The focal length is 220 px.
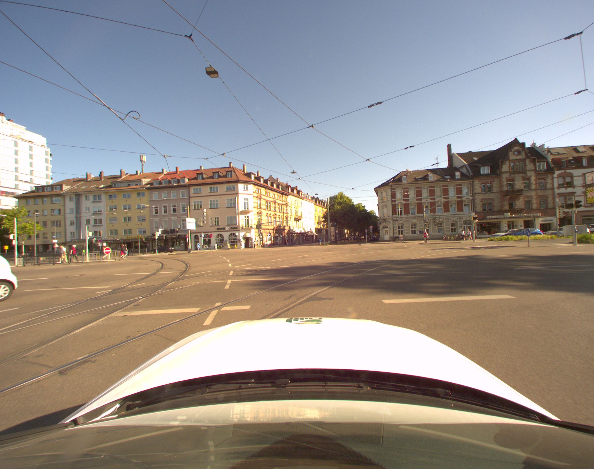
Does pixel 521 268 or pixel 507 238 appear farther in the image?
pixel 507 238

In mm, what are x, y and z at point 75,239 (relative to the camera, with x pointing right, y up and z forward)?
(-52534, -1391, 51784)

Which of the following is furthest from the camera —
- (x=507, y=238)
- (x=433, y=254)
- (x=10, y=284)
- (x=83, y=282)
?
(x=507, y=238)

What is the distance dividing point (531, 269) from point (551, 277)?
1708 mm

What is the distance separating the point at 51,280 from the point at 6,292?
4728 millimetres

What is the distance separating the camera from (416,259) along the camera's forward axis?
11.9 meters

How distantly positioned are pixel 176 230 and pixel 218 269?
43.8m

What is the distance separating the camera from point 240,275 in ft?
30.7

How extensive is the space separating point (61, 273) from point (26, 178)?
100801 mm

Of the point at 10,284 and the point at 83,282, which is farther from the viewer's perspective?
the point at 83,282

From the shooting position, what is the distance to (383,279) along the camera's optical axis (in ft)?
23.5

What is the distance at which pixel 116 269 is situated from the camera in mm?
13730

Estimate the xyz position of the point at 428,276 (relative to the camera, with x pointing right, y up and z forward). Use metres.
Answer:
(4.32, -1.44, 7.53)

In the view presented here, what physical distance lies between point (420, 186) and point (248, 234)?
36.2 m

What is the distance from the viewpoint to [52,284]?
9.01m

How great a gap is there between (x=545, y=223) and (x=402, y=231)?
26.3 meters

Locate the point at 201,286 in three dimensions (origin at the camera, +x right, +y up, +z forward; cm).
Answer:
(-328, -174, 729)

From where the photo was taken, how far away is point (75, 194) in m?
51.8

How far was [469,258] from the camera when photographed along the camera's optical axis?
37.3 ft

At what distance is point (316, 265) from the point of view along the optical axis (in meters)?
11.2

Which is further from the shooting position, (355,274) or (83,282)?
(83,282)

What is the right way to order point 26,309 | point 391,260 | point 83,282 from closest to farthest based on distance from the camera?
point 26,309 < point 83,282 < point 391,260

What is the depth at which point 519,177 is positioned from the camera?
41265 millimetres
